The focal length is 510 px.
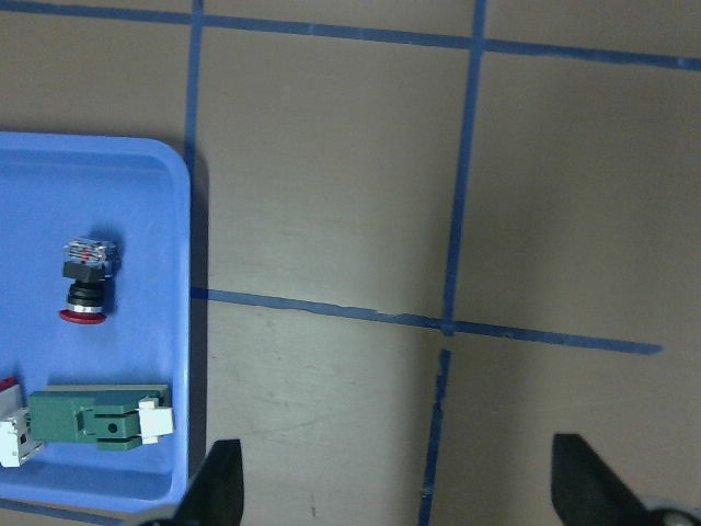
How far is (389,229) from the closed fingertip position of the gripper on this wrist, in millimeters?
297

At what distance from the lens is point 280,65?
1.423ft

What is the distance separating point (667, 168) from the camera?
42.2 cm

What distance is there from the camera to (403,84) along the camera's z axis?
429 mm

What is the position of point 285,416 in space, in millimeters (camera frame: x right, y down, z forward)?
(-63, 141, 470)

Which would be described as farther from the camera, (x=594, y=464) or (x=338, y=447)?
(x=338, y=447)

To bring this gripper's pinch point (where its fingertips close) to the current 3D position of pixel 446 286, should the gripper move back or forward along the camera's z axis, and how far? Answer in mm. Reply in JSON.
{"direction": "forward", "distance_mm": 286}

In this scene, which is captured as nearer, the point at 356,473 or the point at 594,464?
the point at 594,464

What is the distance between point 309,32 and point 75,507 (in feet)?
1.635

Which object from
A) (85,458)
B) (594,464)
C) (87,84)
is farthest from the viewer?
(85,458)

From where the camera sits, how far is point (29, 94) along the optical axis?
1.481 ft

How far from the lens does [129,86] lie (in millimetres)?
444

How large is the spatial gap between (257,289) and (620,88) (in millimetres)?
351

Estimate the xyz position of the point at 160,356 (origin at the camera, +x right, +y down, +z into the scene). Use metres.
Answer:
(-0.178, 0.084, 0.467)

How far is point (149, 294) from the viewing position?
463 millimetres

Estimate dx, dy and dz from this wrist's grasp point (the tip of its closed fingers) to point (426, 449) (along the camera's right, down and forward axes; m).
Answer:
(0.054, 0.112, 0.304)

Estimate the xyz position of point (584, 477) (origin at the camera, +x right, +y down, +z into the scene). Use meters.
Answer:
(0.057, 0.052, 0.124)

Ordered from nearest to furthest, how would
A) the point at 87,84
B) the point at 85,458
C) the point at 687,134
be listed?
the point at 687,134, the point at 87,84, the point at 85,458

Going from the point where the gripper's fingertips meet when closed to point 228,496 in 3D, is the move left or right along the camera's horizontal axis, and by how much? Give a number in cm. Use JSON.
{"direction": "left", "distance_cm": 4.5}

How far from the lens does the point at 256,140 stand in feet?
1.451

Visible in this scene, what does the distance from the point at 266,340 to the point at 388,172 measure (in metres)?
0.186

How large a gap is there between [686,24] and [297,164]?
1.109 feet

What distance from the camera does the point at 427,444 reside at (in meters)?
0.464

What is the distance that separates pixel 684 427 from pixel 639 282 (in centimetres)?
13.8

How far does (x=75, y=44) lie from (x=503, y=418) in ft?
1.649

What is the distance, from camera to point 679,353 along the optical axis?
44.0 cm
